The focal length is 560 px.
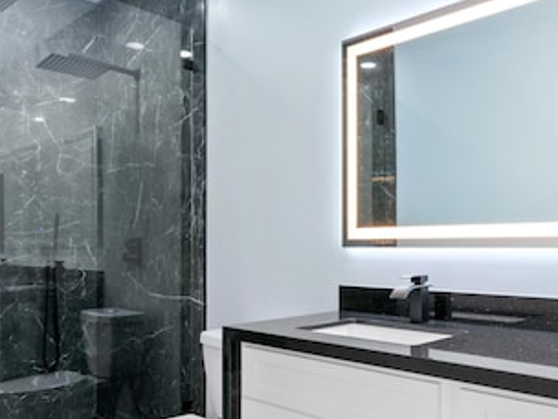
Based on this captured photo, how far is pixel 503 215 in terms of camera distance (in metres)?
1.72

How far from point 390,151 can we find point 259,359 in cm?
91

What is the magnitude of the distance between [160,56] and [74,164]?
0.75m

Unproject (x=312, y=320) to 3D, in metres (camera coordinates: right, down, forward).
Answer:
(0.12, 0.38, 1.89)

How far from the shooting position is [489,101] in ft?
5.85

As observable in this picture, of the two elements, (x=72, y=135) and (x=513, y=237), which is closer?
(x=513, y=237)

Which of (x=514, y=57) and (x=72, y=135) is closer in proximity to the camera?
(x=514, y=57)

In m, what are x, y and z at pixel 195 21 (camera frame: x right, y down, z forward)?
(-0.42, -0.97, 3.00)

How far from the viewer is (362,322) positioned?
1.88 m

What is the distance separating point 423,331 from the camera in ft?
5.56

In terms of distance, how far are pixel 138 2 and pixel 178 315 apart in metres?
1.80

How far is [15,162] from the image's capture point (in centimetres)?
295

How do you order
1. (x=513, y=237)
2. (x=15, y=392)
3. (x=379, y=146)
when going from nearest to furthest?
(x=513, y=237)
(x=379, y=146)
(x=15, y=392)

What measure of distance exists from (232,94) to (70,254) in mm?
1231

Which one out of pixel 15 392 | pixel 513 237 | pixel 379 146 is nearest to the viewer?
pixel 513 237

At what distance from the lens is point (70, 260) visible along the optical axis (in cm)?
308

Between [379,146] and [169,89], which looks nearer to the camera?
[379,146]

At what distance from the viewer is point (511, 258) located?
1.70 m

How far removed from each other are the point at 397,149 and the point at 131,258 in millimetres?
1685

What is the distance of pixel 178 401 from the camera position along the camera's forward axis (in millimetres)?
2959

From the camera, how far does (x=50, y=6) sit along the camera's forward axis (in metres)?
3.19

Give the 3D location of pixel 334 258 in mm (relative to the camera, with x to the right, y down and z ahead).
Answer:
(226, 194, 2187)

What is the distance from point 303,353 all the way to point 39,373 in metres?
2.10
